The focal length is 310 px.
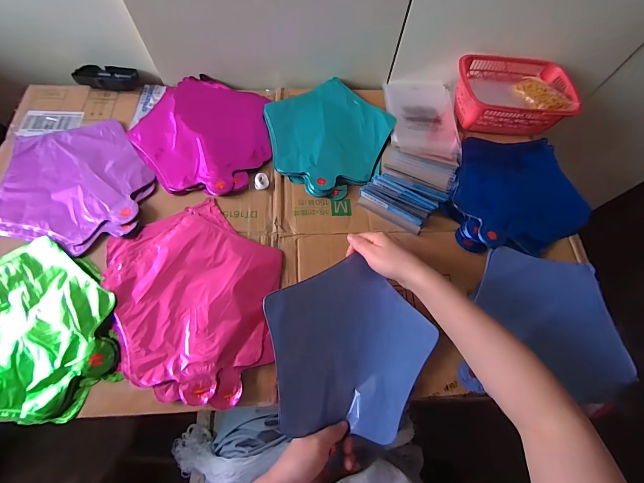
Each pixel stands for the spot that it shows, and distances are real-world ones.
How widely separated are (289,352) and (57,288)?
34.0 cm

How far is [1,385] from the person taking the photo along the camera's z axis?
0.402 metres

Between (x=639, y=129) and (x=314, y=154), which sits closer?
(x=314, y=154)

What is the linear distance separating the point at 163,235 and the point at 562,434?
55.5 cm

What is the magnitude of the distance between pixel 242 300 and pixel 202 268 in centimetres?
7.9

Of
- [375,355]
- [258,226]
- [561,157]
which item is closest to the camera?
[375,355]

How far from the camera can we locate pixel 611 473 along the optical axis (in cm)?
27.5

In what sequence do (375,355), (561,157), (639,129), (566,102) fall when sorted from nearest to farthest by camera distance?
1. (375,355)
2. (566,102)
3. (639,129)
4. (561,157)

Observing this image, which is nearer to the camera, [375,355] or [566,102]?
[375,355]

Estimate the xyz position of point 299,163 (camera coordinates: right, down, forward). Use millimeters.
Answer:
(-39, -136, 547)

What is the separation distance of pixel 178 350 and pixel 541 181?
664mm

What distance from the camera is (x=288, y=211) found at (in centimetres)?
52.2

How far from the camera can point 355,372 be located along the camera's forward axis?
42.9 cm

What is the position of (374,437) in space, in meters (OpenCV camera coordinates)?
(0.068, 0.252, 0.397)

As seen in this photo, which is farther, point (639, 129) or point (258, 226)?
point (639, 129)

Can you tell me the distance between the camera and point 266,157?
0.559 m

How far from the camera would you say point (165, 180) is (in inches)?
20.80

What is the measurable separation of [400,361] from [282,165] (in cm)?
36.5

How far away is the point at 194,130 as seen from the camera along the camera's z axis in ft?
1.857

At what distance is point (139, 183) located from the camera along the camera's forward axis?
1.706ft

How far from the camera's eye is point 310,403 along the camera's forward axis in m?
0.392

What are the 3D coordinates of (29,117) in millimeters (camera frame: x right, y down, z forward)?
(-540, -229, 581)

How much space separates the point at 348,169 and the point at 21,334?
531mm
